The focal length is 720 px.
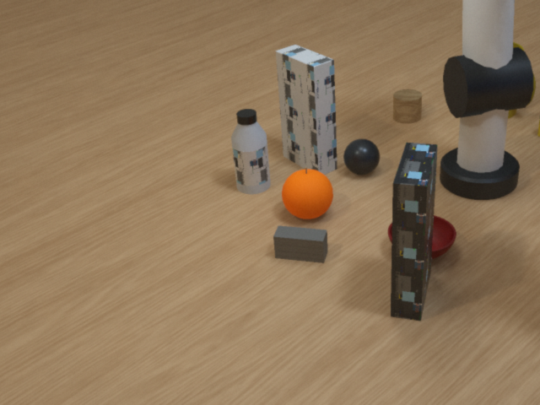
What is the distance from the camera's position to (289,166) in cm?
118.4

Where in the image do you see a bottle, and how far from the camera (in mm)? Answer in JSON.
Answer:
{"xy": [250, 153], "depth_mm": 1081}

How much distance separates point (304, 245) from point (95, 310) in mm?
280

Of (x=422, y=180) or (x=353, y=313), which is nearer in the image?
(x=422, y=180)

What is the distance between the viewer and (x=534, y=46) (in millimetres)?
1539

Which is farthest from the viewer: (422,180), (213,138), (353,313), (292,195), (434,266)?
(213,138)

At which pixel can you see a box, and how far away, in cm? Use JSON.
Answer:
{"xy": [307, 108], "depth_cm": 110.1}

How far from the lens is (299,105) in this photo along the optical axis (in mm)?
1117

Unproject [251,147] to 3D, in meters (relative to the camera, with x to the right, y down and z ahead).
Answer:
(-0.027, -0.082, 1.075)

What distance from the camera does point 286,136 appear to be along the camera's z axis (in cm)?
118.1

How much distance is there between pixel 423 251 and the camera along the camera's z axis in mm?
795

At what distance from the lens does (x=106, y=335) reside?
868 millimetres

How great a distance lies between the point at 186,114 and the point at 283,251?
0.517 meters

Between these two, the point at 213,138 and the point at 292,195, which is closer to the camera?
the point at 292,195

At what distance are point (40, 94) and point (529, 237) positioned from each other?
3.409ft

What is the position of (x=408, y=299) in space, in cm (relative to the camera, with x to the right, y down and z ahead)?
(16.0, 11.1, 83.6)

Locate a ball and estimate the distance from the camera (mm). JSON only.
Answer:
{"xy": [361, 156], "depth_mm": 1107}

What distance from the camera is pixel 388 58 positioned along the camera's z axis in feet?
5.076

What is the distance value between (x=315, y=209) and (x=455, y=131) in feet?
1.204

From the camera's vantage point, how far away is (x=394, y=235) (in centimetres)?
79.5
